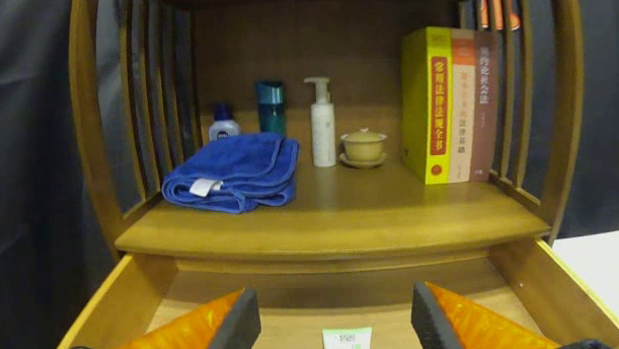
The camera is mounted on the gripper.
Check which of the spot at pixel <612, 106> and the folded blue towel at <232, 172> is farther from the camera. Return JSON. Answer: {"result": "spot at pixel <612, 106>"}
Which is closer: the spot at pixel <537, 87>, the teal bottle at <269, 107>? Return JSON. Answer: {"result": "teal bottle at <269, 107>"}
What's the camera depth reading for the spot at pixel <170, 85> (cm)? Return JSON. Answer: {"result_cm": 53.6}
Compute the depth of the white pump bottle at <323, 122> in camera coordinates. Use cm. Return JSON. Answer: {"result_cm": 64.3}
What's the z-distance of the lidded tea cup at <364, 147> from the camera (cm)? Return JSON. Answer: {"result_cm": 61.3}
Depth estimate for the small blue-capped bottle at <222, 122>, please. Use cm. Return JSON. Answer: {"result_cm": 64.2}
